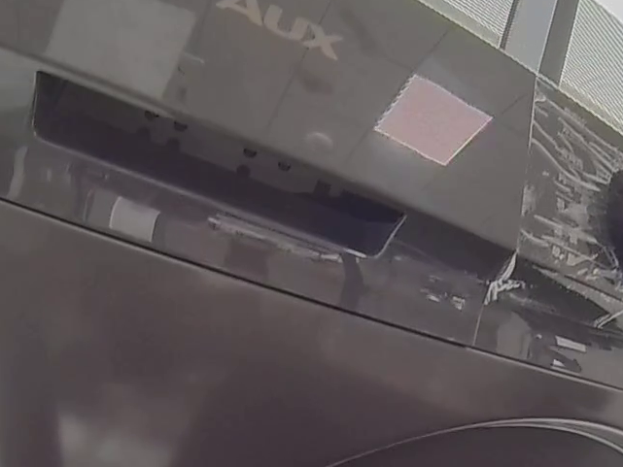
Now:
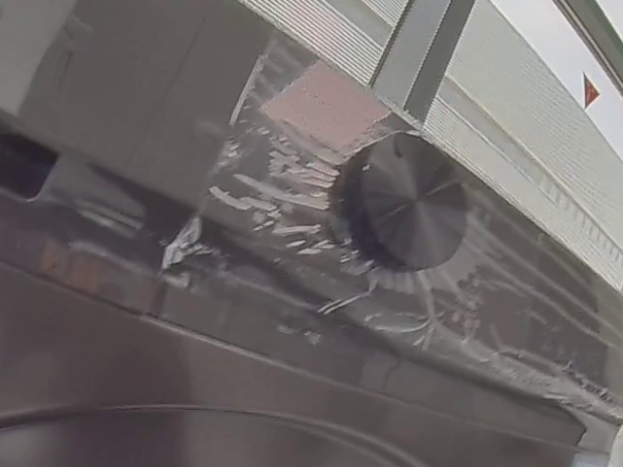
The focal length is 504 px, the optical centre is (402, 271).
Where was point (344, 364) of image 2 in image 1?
[611, 372]
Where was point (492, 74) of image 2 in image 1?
[588, 60]
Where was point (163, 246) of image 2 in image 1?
[487, 284]
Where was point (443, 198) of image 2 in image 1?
out of view
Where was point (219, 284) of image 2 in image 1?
[523, 314]
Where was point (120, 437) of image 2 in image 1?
[436, 459]
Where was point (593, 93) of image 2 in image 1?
out of view
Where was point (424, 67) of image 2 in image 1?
[541, 63]
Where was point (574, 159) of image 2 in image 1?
out of view
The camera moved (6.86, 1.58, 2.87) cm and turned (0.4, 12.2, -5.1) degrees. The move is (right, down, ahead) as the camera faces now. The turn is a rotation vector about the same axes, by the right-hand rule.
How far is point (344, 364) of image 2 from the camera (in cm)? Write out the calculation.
In image 1: (611, 372)
Lens distortion: too large to triangulate
Depth by eye ~ 21.1 cm
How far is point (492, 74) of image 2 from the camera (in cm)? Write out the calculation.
In image 1: (588, 60)
Lens distortion: too large to triangulate
Depth by eye ~ 136.4 cm
